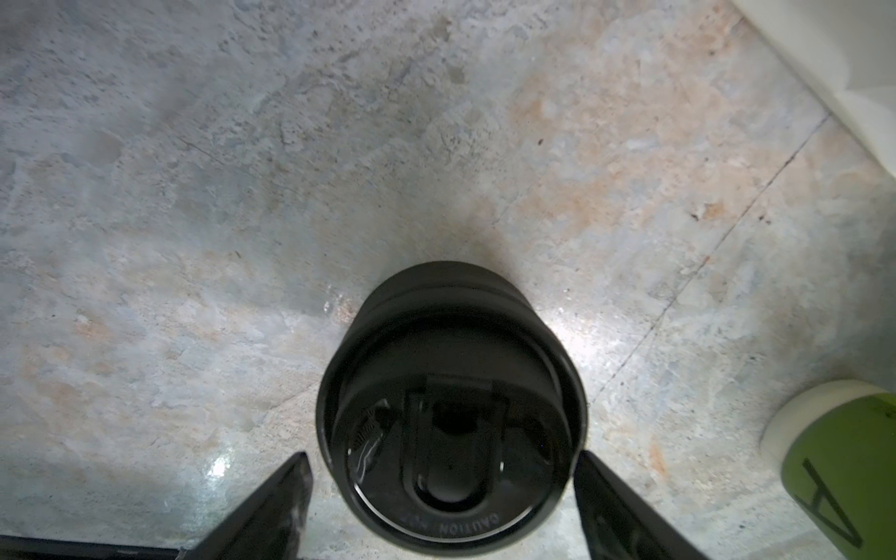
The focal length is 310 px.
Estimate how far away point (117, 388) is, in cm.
15.3
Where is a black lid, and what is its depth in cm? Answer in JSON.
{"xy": [452, 397], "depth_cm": 8.3}
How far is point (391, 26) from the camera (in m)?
0.105
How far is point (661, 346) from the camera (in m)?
0.146
